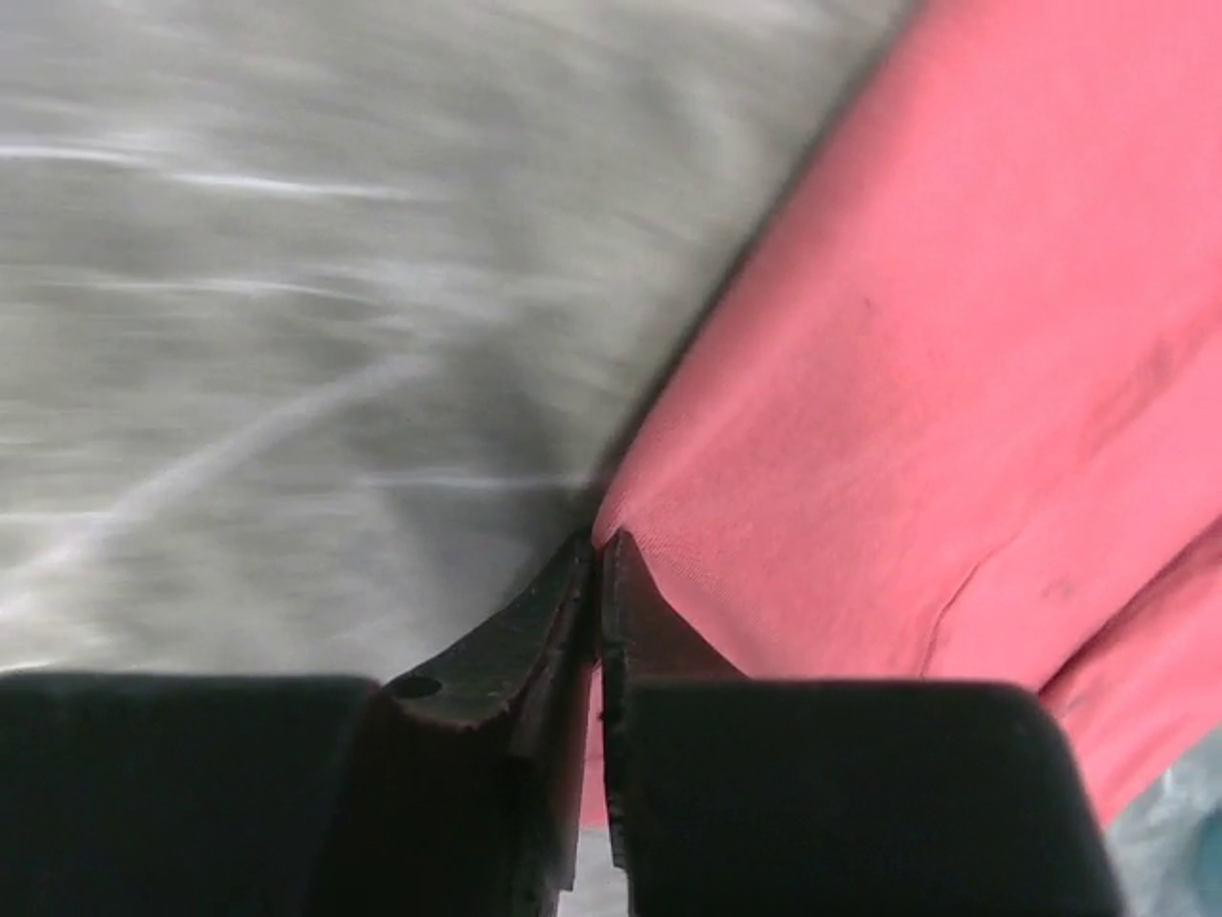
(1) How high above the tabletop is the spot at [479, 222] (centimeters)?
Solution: Approximately 0.0 cm
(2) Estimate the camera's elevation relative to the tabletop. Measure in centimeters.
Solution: Approximately 11.5 cm
